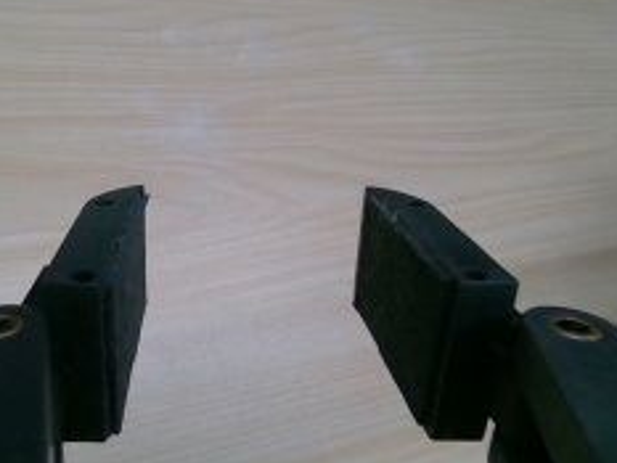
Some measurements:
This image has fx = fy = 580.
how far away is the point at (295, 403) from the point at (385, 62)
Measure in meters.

0.23

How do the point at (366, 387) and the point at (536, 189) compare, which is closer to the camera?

point at (366, 387)

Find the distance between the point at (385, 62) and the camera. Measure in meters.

0.35

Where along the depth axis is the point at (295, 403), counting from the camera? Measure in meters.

0.18

